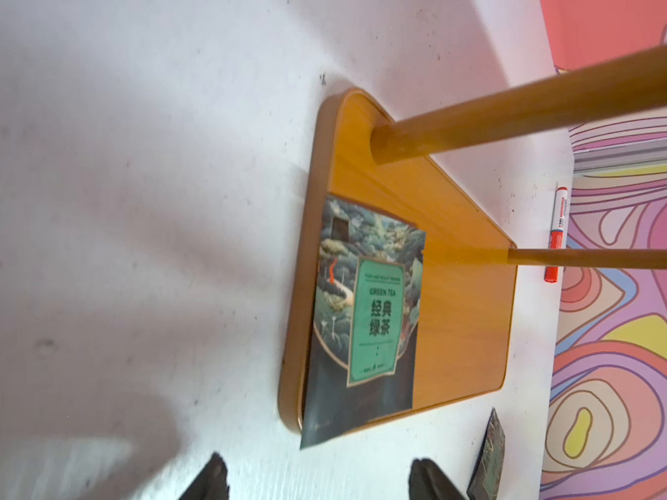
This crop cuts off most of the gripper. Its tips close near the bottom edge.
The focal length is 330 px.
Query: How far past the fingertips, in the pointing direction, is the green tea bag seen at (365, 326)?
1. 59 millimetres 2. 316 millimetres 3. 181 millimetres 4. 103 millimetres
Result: 1.
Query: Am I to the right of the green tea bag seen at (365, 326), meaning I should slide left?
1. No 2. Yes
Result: 1.
